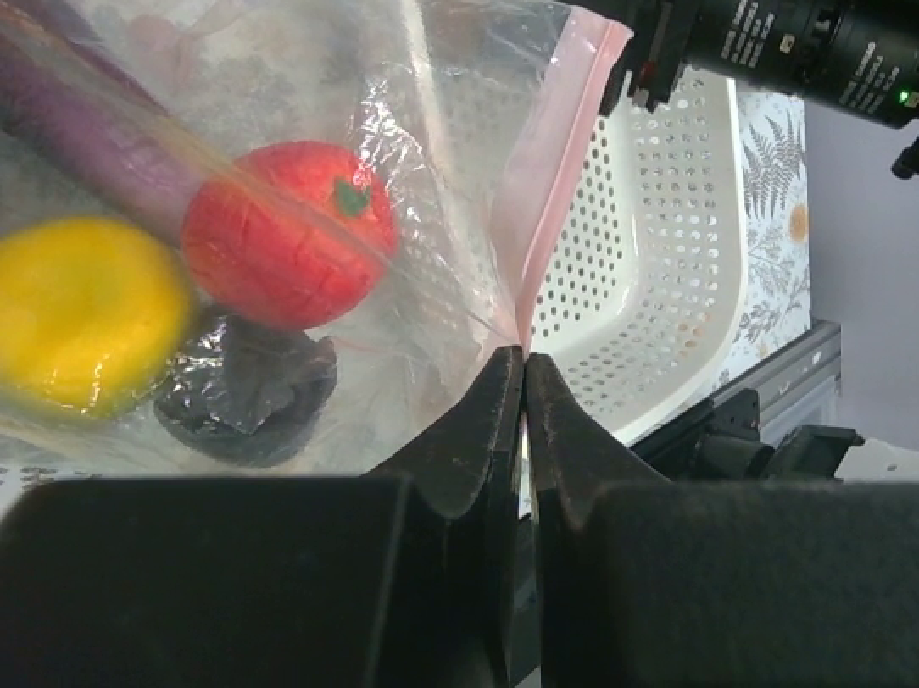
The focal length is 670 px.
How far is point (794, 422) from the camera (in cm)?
73.8
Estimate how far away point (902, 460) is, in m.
0.456
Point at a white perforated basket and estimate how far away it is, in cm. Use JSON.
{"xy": [641, 297], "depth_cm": 50.6}
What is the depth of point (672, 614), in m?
0.030
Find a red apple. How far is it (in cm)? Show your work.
Pixel: (289, 246)
Edge pixels: (235, 176), (359, 301)
Apparent span = √((359 − 235)² + (301 − 176)²) = 176 px
Real span ≈ 5.7 cm
Depth = focal length × real span / apparent span = 670 × 5.7 / 176 = 21.7 cm
